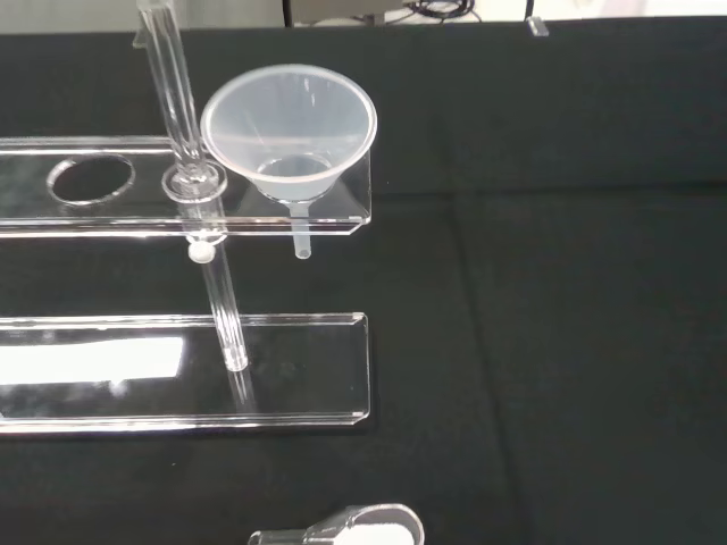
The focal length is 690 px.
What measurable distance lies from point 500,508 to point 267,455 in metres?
0.16

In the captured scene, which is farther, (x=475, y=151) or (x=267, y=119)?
(x=475, y=151)

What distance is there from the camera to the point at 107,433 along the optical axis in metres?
0.48

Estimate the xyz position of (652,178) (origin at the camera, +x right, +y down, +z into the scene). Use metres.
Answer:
(0.281, -0.094, 0.689)

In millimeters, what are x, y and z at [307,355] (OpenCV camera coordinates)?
(-46, 63, 530)

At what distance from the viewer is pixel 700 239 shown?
632mm

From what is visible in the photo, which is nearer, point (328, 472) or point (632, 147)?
point (328, 472)

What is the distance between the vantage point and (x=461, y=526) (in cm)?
44.4

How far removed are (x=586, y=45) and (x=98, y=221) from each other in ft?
2.28

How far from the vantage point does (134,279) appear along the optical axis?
580 millimetres

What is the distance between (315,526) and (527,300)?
257 mm

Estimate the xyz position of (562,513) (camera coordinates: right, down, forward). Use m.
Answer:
(0.126, 0.155, 0.451)

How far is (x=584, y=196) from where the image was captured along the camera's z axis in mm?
668

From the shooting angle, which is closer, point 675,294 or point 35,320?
point 35,320

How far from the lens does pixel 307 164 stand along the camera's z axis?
38.8 cm

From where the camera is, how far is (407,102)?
2.533 ft

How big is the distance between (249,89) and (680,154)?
0.52m

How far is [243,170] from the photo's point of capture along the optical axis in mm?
338

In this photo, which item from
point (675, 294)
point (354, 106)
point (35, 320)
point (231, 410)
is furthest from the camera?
point (675, 294)

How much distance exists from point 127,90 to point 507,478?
0.58 meters

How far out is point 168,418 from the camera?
0.49 metres

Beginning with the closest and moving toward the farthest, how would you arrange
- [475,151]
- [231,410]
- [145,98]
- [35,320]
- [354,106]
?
[354,106] → [231,410] → [35,320] → [475,151] → [145,98]

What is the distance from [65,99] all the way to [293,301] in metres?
0.39
